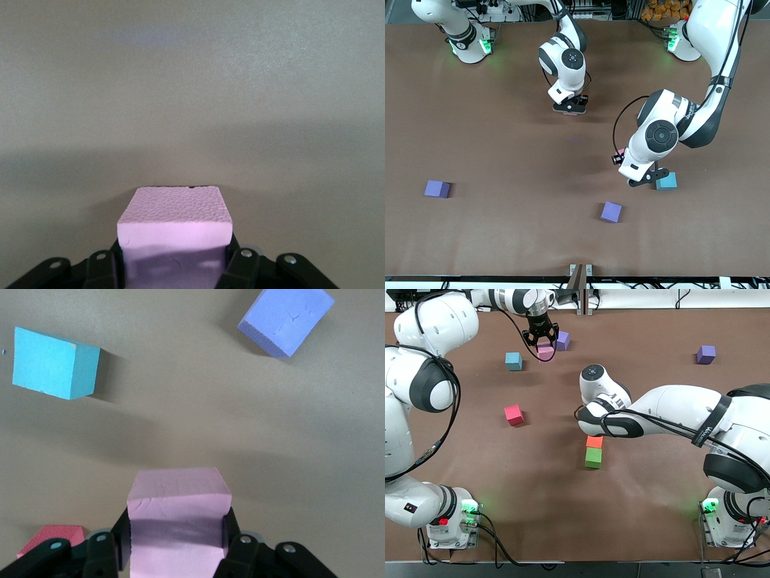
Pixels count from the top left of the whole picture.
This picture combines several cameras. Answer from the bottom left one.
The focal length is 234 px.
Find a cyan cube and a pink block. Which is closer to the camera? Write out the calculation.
Cyan cube: at (55, 362), depth ≈ 23.8 cm
Pink block: at (178, 521), depth ≈ 13.7 cm
Compare the depths: 13.7 < 23.8
Closer: pink block
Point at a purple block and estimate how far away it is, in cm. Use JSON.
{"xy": [286, 319], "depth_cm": 22.2}
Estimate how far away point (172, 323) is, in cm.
27.9
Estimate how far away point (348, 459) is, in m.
0.327
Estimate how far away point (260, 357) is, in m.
0.289
